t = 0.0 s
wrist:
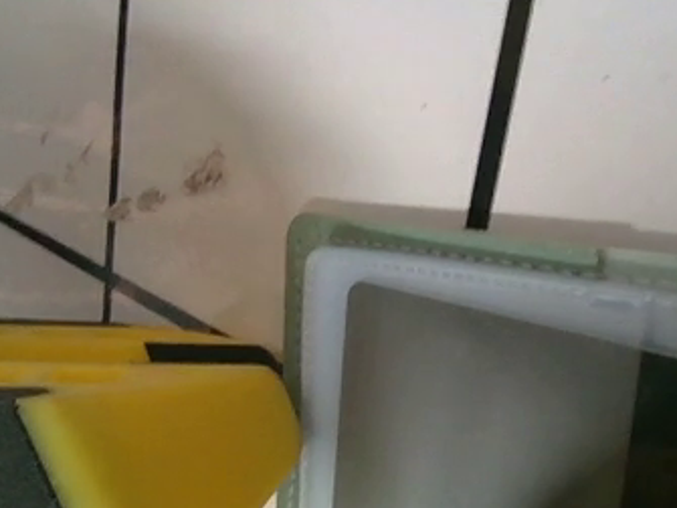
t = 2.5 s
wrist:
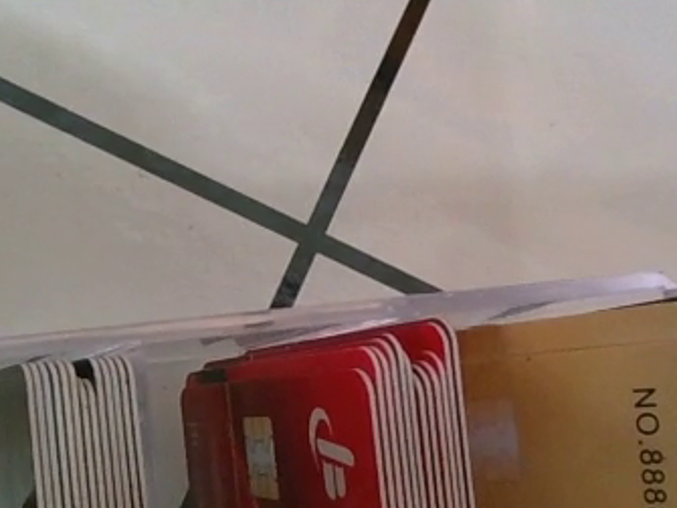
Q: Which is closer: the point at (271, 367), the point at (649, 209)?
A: point at (271, 367)
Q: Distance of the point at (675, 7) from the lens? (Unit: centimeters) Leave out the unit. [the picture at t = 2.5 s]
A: 17.7
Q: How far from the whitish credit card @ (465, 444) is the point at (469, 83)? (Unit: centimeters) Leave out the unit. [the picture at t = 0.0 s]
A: 4.9
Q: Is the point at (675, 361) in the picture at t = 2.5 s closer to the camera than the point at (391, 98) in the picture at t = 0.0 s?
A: yes
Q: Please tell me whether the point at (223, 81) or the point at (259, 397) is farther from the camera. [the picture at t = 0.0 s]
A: point at (223, 81)
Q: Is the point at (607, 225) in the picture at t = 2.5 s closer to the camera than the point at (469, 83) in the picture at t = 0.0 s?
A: no
